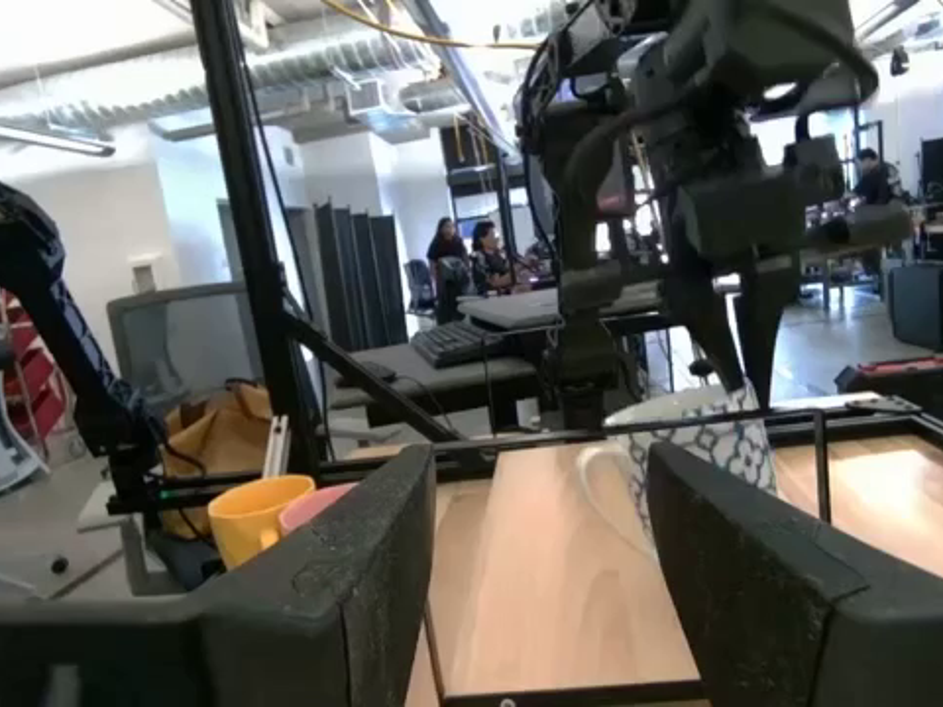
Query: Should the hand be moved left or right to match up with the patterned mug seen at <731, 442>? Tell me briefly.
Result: Right, that's it.
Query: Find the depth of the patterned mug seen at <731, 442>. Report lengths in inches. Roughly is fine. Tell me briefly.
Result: The patterned mug seen at <731, 442> sits about 12 inches away.
